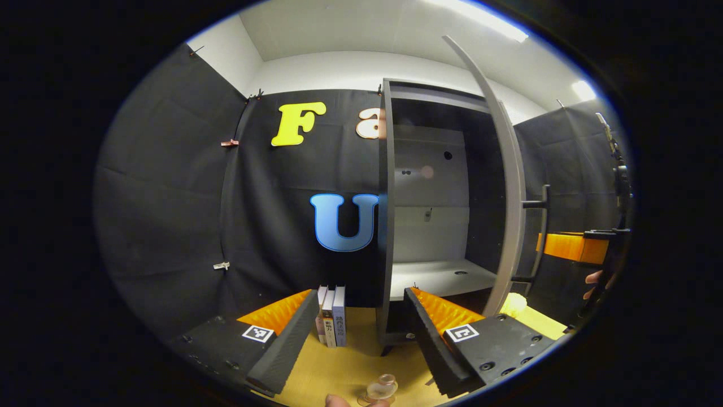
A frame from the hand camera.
Does the light shelf at (435, 276) appear deeper in the image than the dark cabinet at (386, 226)? Yes
What depth would a depth sensor at the camera report for the spot at (337, 277)? A rough figure will do. Tell me briefly. Depth: 32 inches.
If you stretched a string from the dark cabinet at (386, 226) straight to the light shelf at (435, 276), how long would it be? A rough figure will do. Tell me briefly. 11 inches or so.
Depth estimate for the spot at (430, 194), please. A rough figure will do. Tell me briefly. Estimated at 26 inches.
Is the spot at (449, 130) at a shallower depth than the spot at (347, 119)? Yes
Which is further off, the spot at (496, 145) or the spot at (231, 191)? Answer in a sentence. The spot at (231, 191) is the farther one.
How far does the camera sit from the spot at (434, 167)? A rough figure will do. Tell me briefly. Roughly 26 inches.
What's the 3D distance the spot at (337, 277) to the spot at (231, 191)? A rough figure will do. Answer in a sentence. That's roughly 29 inches.
